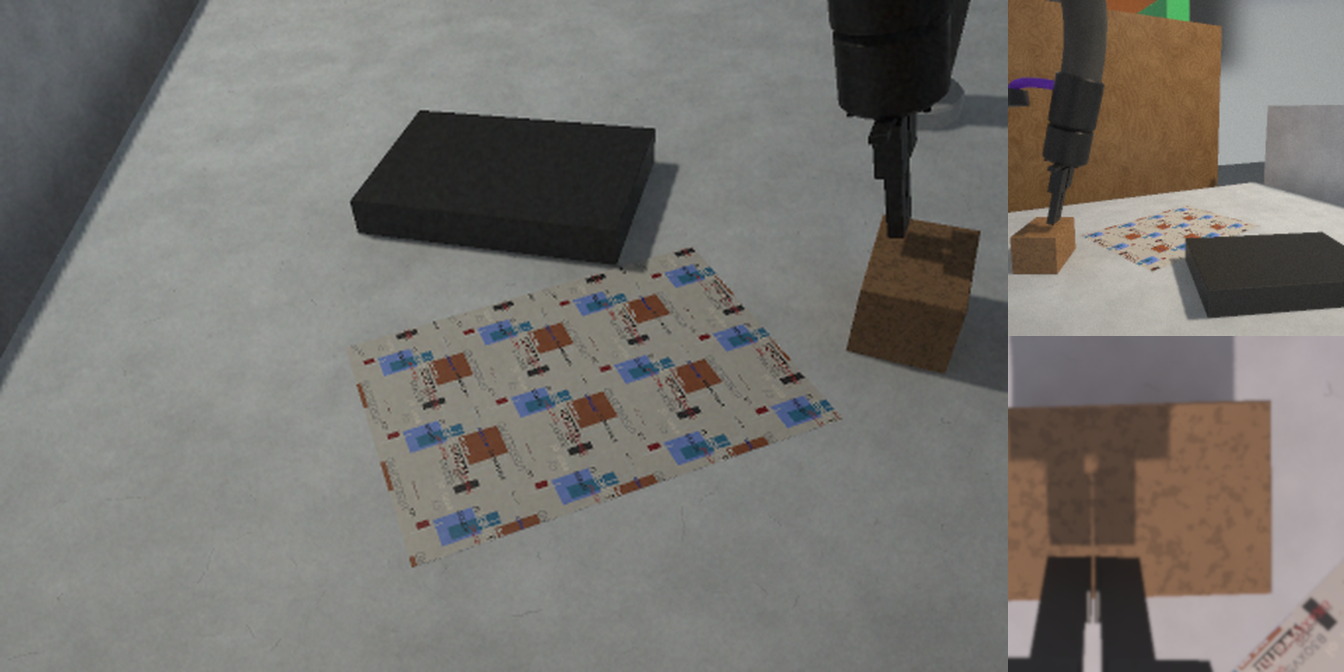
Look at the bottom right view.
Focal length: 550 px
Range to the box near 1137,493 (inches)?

7.2

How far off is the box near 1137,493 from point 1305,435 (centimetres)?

9.9

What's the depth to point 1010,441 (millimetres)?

174

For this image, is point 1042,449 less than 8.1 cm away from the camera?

no

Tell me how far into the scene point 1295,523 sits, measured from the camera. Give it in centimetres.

25.5

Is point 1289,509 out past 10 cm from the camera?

yes

